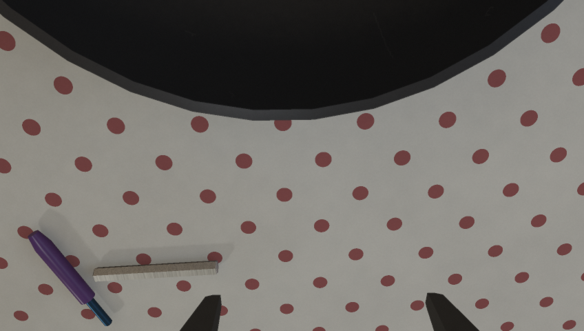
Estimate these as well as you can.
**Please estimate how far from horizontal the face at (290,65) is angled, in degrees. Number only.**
57

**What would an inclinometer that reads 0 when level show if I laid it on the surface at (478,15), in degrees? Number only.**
65

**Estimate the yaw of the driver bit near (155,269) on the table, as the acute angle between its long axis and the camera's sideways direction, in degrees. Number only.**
3

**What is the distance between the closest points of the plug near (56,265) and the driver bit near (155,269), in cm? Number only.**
0.6

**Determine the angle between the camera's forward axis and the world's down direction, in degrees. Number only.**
26

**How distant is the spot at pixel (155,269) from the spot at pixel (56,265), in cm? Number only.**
4.3

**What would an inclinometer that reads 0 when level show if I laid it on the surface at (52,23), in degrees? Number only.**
65

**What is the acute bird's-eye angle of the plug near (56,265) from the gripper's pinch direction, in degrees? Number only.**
68

